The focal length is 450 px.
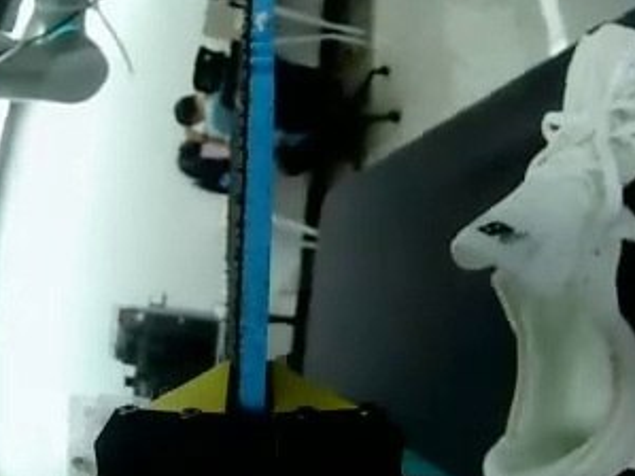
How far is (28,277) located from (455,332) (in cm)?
319.0

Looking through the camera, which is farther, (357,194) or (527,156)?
(357,194)

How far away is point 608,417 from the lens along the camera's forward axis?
17.7cm

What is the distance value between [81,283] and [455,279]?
301.0 cm

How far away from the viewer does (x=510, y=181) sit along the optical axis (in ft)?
1.297

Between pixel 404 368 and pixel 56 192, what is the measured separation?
3.075 m

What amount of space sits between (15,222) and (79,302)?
773 millimetres

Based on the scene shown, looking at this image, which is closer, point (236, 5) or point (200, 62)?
point (200, 62)

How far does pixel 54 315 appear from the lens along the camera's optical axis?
2788mm

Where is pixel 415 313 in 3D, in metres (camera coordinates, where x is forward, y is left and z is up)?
(0.537, -0.120, -0.093)

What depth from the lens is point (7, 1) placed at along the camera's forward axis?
2521mm

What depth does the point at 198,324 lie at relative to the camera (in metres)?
2.674

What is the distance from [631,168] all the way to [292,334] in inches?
127.09

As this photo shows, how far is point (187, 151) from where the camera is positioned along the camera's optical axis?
3.095 m

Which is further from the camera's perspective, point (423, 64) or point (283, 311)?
point (283, 311)

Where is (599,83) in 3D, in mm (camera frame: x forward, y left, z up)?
(224, -177, 87)

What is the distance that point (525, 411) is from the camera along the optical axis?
9.17 inches

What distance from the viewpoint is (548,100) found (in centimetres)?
34.6

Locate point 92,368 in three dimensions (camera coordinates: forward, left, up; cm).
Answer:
(284.6, 157.9, -98.0)

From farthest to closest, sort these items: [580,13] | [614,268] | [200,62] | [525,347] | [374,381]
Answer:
1. [200,62]
2. [580,13]
3. [374,381]
4. [525,347]
5. [614,268]

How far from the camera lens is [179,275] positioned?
3.062 meters

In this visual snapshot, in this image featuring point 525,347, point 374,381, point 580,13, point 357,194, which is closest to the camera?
point 525,347
